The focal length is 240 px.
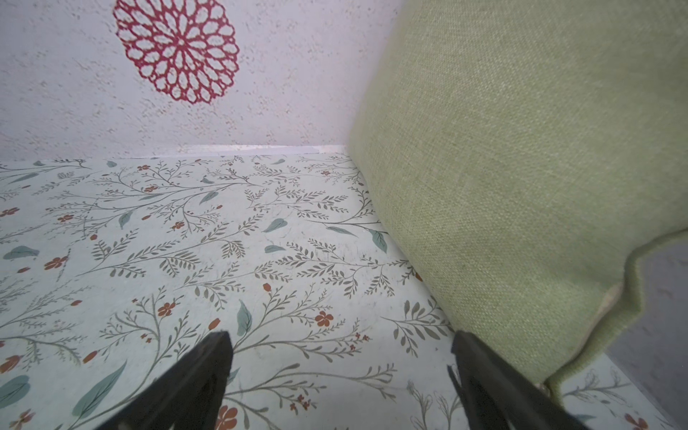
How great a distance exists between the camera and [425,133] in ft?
0.72

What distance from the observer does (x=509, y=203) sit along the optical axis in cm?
16.0

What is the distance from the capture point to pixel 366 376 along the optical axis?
18.2 cm

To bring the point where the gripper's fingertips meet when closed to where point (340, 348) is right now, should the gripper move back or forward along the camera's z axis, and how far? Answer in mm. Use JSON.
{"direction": "forward", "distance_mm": 101}

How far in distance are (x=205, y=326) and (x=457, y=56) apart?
29.8 centimetres

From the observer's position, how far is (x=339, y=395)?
0.17m

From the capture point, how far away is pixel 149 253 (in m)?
0.26

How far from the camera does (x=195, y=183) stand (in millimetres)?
373

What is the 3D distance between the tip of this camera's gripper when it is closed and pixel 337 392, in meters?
0.11

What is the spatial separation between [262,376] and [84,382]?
12.4 centimetres

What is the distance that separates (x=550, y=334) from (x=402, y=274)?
12.3cm

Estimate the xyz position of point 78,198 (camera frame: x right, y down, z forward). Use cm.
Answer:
(-36.0, -1.6, 33.0)

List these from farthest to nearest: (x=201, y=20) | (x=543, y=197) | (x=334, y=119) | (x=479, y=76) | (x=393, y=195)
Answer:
1. (x=334, y=119)
2. (x=201, y=20)
3. (x=393, y=195)
4. (x=479, y=76)
5. (x=543, y=197)

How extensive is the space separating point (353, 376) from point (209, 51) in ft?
1.57

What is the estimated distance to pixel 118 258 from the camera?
0.838 feet

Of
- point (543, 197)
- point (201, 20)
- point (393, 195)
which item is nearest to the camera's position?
point (543, 197)

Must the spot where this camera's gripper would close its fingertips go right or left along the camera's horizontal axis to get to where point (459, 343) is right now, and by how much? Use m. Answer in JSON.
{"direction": "right", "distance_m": 0.049}

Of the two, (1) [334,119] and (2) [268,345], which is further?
(1) [334,119]

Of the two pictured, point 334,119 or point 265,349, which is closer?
point 265,349

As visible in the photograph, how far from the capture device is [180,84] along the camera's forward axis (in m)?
0.41

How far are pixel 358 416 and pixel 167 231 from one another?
0.28 meters

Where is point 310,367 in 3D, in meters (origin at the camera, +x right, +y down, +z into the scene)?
(-0.023, 0.111, 0.184)

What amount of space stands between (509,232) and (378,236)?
0.501 feet

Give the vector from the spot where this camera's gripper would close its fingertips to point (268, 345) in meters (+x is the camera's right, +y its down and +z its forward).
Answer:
(-0.059, 0.051, 0.100)

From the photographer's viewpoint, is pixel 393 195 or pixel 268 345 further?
pixel 393 195

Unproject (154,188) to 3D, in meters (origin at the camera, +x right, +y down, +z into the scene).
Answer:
(-0.275, -0.031, 0.356)

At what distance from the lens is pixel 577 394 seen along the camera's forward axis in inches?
7.01
